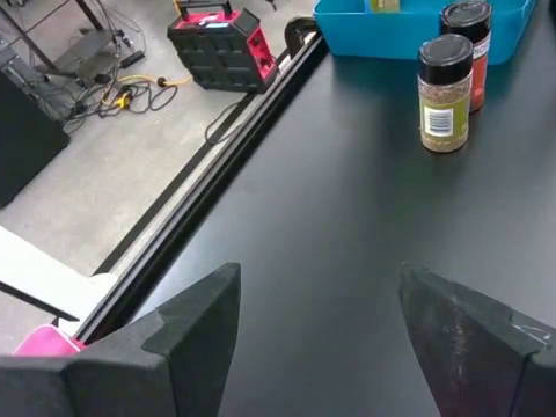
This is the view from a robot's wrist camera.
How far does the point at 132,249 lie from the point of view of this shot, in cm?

168.3 centimetres

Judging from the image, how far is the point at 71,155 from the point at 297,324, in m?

2.436 metres

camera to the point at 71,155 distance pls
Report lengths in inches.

92.2 inches

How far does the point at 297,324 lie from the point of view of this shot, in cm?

32.4 centimetres

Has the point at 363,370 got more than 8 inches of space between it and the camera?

yep

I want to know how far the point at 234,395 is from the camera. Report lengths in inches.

12.1 inches

